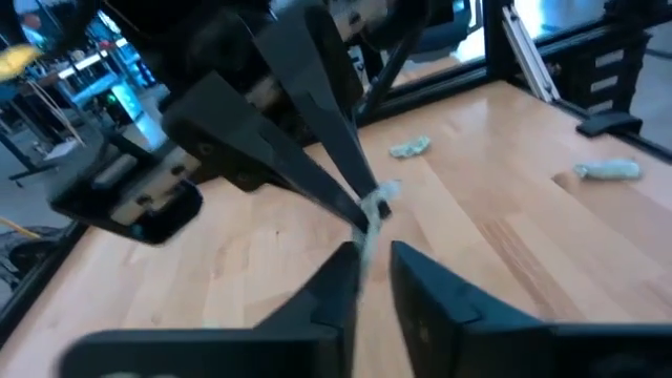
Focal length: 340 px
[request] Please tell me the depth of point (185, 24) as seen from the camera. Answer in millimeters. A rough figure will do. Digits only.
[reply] 133
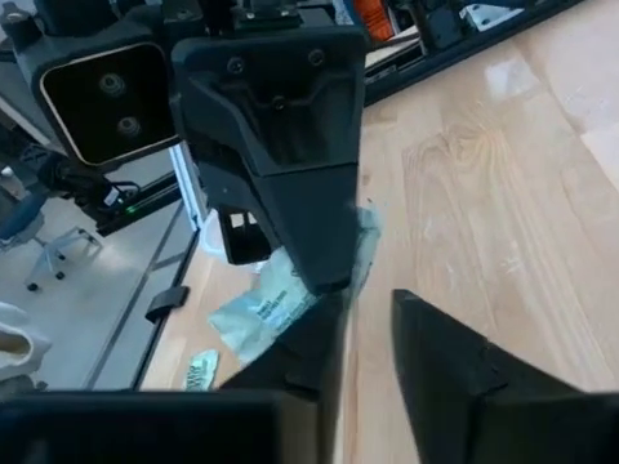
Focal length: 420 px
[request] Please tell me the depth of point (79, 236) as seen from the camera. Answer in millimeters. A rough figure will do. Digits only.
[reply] 3797
